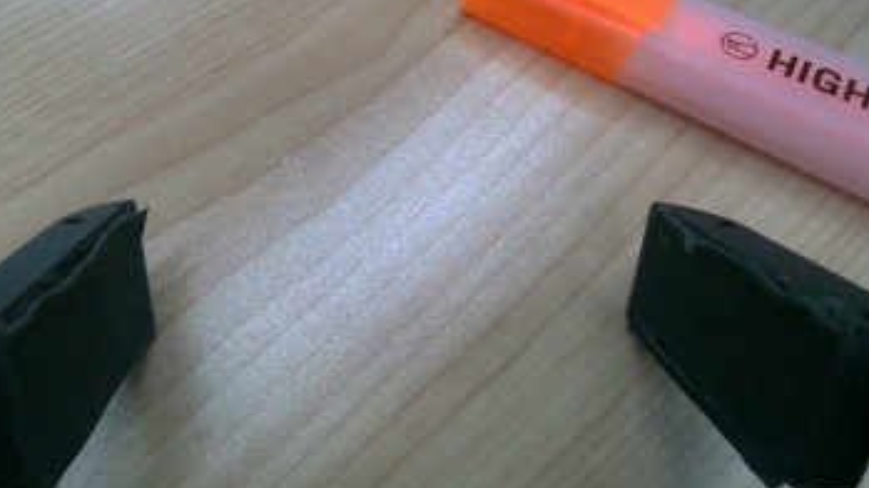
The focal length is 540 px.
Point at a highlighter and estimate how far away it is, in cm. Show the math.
Pixel: (773, 88)
Endpoints: (668, 105), (714, 6)
Apparent span = sqrt((714 - 668)^2 + (105 - 6)^2) = 109 px
Real span ≈ 2.2 cm
Distance from the camera = focal length * real span / apparent span = 540 * 2.2 / 109 = 10.9 cm
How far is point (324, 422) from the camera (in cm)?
9.1
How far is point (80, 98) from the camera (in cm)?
11.7
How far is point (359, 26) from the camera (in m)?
0.13
